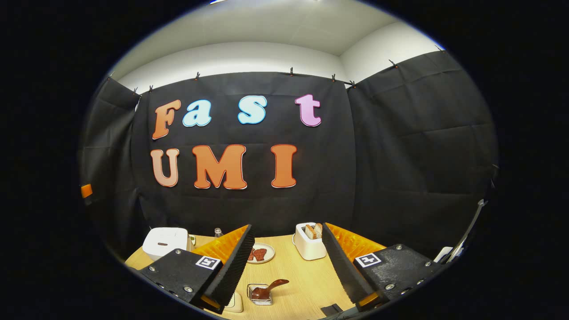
Q1. Camera-to-point (323,91) range (cm)? Write numbers in words.
A1. ninety-seven centimetres

Q2. Depth to the toaster at (309,243), please. (in cm) Write numbers in words.
A2. fifty-two centimetres

Q3. From the camera, how far is point (202,123) (cm)? Write numbers in words.
A3. eighty-one centimetres

Q4. Tell me how far into the scene point (174,124) sits, measured from the camera. (in cm) Write numbers in words.
A4. seventy-six centimetres

Q5. Depth to point (358,259), please. (in cm) Write numbers in words.
A5. six centimetres

Q6. Which is closer: point (203,202), point (393,224)?
A6. point (393,224)

Q7. Depth to point (376,164), please. (in cm) Write numbers in words.
A7. eighty-one centimetres

Q8. Determine the distance from the toaster at (309,243) to point (174,124). (in cm) Write numbers in words.
A8. one hundred twenty centimetres

